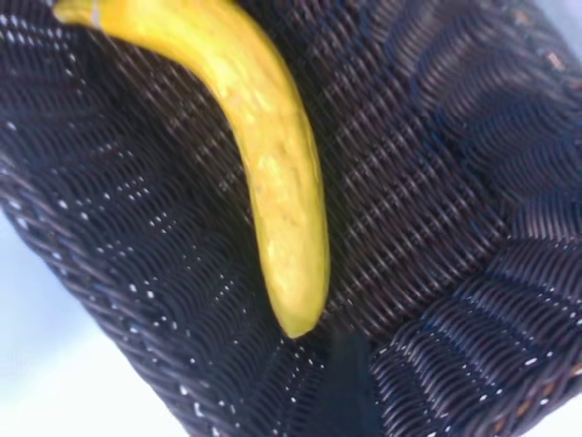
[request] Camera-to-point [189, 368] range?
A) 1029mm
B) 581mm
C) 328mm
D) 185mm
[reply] D)
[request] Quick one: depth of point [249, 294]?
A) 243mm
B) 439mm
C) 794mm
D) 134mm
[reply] A)
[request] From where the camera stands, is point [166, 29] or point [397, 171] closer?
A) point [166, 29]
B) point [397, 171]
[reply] A)
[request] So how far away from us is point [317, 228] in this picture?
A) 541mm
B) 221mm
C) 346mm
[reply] B)
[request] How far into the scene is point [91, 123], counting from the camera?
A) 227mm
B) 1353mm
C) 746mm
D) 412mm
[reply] A)
